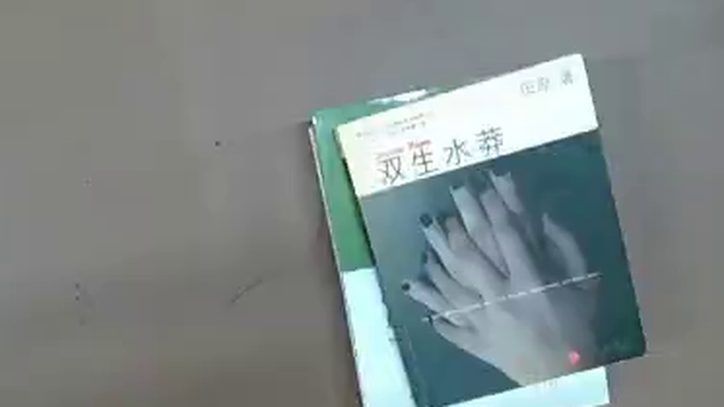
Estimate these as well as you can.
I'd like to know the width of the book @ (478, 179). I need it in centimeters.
The book @ (478, 179) has a width of 16.4 cm.
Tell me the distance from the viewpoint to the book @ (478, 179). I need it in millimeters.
Seen from the camera, the book @ (478, 179) lies at a depth of 503 mm.
